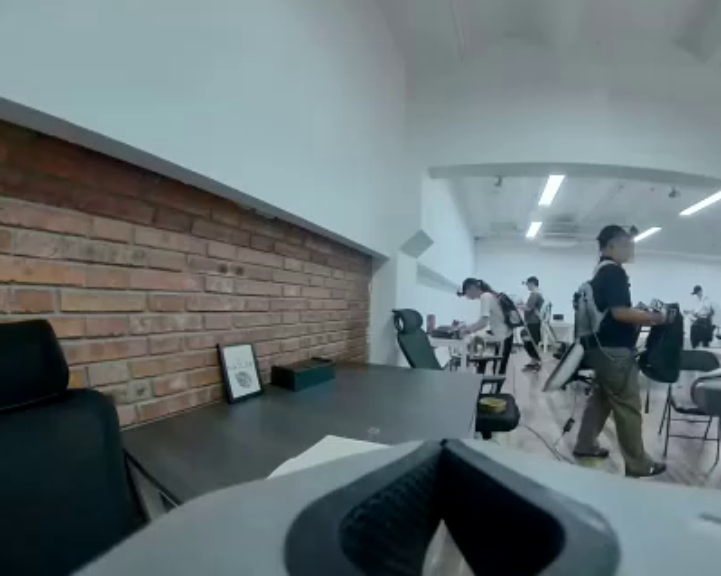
As far as I can tell, the spot at (398, 349) is 186.3 centimetres from the camera.
As far as I can tell, the spot at (573, 437) is 165.1 centimetres from the camera.
Of the pair the spot at (530, 221) and the spot at (626, 114), the one farther out is the spot at (530, 221).
Measured point to point, the spot at (626, 114) and the spot at (311, 129) are 206.9 centimetres apart.
